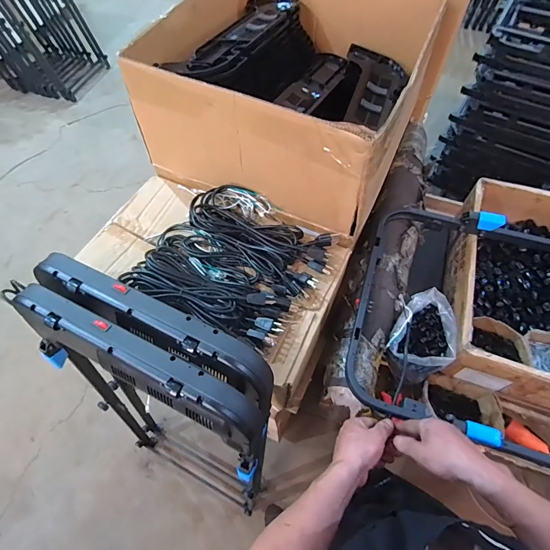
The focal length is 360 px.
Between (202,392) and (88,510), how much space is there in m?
1.239

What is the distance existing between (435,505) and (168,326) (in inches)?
24.66

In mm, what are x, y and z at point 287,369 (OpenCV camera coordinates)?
(23, 176, 668)

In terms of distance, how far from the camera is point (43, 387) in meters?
1.541

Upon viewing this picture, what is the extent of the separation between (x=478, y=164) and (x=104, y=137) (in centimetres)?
214.8

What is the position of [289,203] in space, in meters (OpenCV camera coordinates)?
(0.032, -0.158, 0.794)

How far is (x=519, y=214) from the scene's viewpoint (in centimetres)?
103.4

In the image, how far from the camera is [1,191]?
2134mm

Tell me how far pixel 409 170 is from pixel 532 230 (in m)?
0.412

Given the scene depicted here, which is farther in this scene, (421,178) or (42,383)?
(42,383)

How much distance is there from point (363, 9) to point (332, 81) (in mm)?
195

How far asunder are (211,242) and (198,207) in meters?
0.082

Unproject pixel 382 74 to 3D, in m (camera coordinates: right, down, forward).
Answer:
(0.288, -0.537, 0.959)

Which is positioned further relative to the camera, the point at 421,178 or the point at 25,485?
the point at 25,485

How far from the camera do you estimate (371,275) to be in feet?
2.576

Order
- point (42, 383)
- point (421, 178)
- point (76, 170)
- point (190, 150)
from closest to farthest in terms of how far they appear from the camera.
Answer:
point (190, 150) < point (421, 178) < point (42, 383) < point (76, 170)

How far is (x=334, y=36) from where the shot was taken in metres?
1.017

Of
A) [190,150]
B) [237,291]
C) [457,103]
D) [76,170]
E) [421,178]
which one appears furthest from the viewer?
[457,103]

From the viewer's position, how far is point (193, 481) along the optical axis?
4.528 feet

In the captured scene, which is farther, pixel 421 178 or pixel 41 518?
pixel 41 518

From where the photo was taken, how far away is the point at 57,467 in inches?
55.62

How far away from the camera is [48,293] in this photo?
1.952ft

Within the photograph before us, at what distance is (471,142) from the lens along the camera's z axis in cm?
167.2
